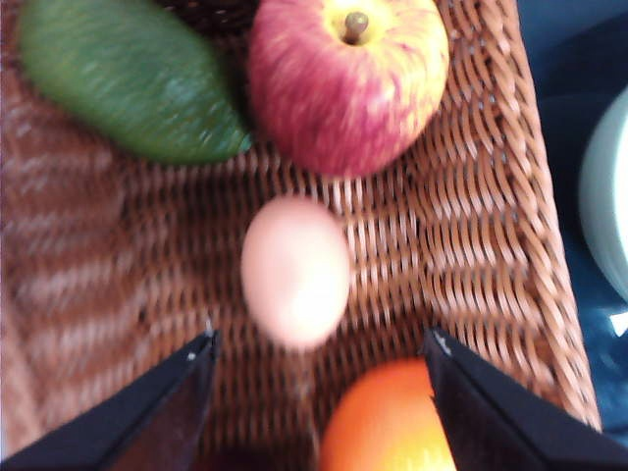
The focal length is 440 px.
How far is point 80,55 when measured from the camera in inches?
5.56

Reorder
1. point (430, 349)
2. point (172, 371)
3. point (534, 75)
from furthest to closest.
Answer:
point (534, 75) → point (430, 349) → point (172, 371)

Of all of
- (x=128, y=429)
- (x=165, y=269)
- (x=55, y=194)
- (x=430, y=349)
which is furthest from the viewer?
(x=165, y=269)

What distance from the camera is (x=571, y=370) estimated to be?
161 millimetres

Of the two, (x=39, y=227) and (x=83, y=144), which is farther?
(x=83, y=144)

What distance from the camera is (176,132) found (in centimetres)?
15.7

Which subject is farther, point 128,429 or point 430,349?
point 430,349

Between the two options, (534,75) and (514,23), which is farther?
(534,75)

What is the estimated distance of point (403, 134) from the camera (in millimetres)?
152

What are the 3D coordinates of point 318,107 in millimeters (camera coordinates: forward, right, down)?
(137, -3, -39)

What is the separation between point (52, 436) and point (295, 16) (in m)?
0.123

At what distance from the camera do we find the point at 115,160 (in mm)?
193

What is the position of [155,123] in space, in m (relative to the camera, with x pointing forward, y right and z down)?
(0.153, -0.058, -0.038)

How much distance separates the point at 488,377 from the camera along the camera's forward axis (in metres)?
0.096

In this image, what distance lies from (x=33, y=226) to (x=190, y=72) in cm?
7.6

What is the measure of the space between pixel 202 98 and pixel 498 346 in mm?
149

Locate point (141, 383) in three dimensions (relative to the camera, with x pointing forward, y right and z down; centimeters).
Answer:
(9.4, -3.9, 3.1)

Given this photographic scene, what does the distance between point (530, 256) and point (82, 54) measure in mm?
166

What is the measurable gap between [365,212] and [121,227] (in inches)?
4.21

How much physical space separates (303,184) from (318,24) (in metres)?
0.080

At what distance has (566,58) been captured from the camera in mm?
225

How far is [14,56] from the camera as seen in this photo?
0.158 m

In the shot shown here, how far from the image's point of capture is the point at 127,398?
0.088 meters
